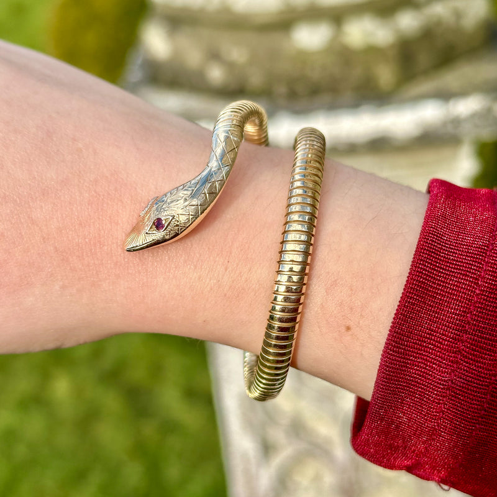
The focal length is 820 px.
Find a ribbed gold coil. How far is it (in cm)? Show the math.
Location: (290, 269)
Edges: (262, 400), (316, 130)
Size in pixels = √((316 − 262)² + (400 − 130)²) = 275 px
Physical size ≈ 6.4 cm
Distance from the camera = focal length × physical size ÷ size in pixels = 820 × 6.4 ÷ 275 = 19.1 cm
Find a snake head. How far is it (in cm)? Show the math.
Location: (153, 226)
Edges: (128, 251), (172, 209)
Size in pixels = √((172 − 128)² + (251 − 209)²) = 61 px
Physical size ≈ 1.4 cm
Distance from the camera = focal length × physical size ÷ size in pixels = 820 × 1.4 ÷ 61 = 18.8 cm
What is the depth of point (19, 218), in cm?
19.3
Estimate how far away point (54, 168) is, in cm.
19.8
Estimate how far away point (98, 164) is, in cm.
20.1
